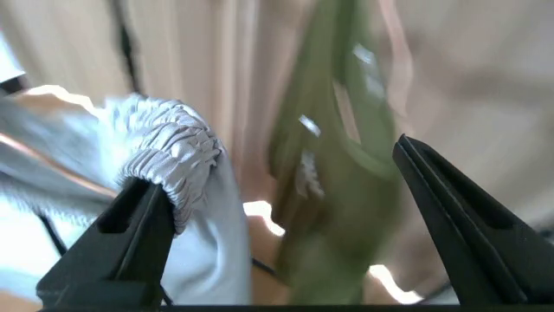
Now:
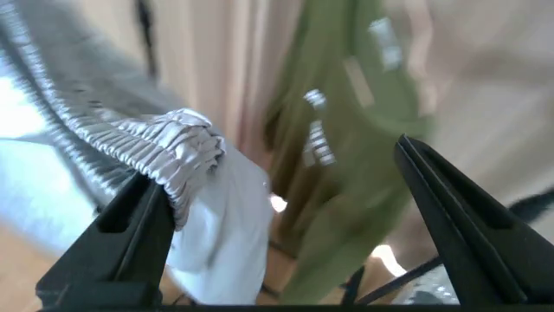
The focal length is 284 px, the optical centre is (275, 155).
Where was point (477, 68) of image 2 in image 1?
[470, 88]
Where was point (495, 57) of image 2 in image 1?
[488, 77]
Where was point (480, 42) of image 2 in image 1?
[472, 62]
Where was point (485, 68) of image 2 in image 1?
[478, 87]
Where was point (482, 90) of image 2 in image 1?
[476, 109]
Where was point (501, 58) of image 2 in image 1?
[494, 78]
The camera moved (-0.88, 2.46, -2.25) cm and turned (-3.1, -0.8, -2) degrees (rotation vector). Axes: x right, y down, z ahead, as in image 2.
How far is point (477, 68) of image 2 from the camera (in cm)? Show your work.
Match in image 1: (470, 88)
Lens distortion: small
Without the rotation = (470, 88) rotated by (3.1, 0.8, 2) degrees = (481, 78)
Disparity in y = 78 - 68 = 10 px
Pixels from centre = 78 - 155 = -77 px
Depth = (focal length * move down - pixels from centre * move ahead) / disparity = (284 * 2.46 - (-77) * (-2.25)) / 10 = (698.64 - 173.25) / 10 = 525.39 / 10 = 52.5 cm
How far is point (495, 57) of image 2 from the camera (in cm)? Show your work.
Match in image 1: (488, 77)
Lens distortion: small
Without the rotation = (488, 77) rotated by (3.1, 0.8, 2) degrees = (501, 67)
Disparity in y = 67 - 57 = 10 px
Pixels from centre = 67 - 155 = -88 px
Depth = (focal length * move down - pixels from centre * move ahead) / disparity = (284 * 2.46 - (-88) * (-2.25)) / 10 = (698.64 - 198) / 10 = 500.64 / 10 = 50.1 cm
